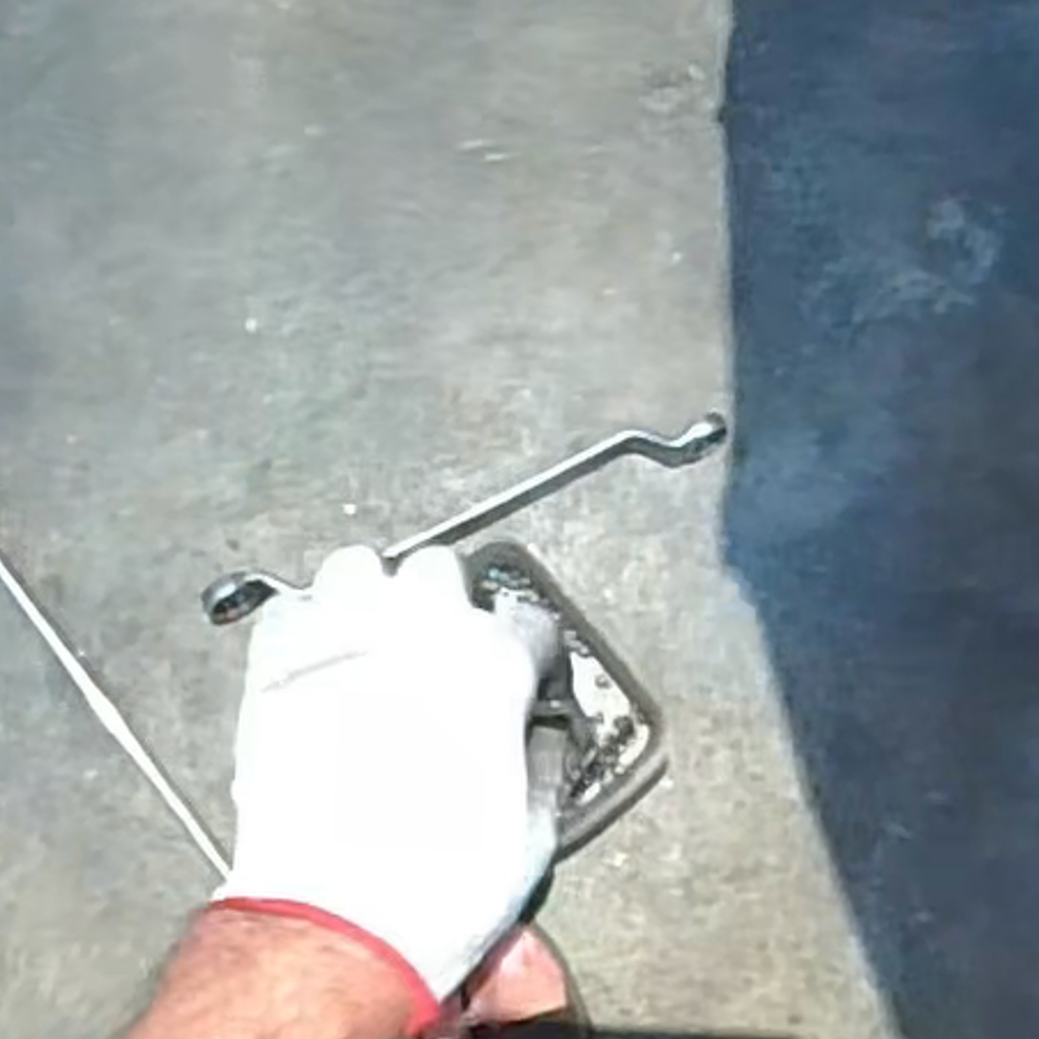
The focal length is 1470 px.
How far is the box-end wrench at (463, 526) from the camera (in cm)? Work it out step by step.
Edges: (201, 608), (725, 423)
Actual span across the view ≈ 20.0 cm
Apparent span = √((725 − 201)² + (608 − 423)²) = 556 px
Depth = focal length × actual span / apparent span = 1470 × 20.0 / 556 = 52.9 cm
